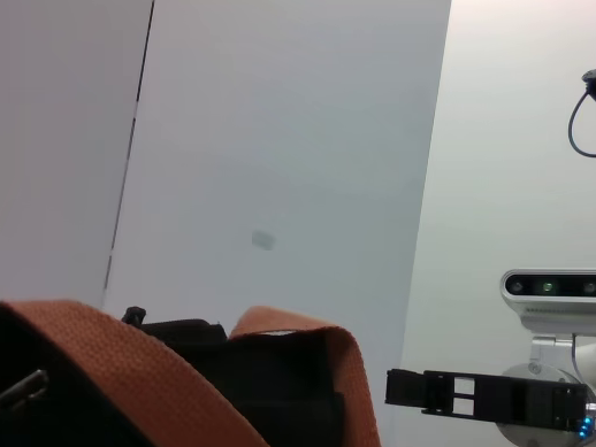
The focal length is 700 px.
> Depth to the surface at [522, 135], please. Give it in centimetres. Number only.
170.4
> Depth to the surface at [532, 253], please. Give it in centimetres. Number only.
167.5
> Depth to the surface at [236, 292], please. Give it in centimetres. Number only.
86.7
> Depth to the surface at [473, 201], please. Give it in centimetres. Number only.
172.1
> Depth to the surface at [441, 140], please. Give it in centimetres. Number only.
175.4
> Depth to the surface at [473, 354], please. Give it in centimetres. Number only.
169.2
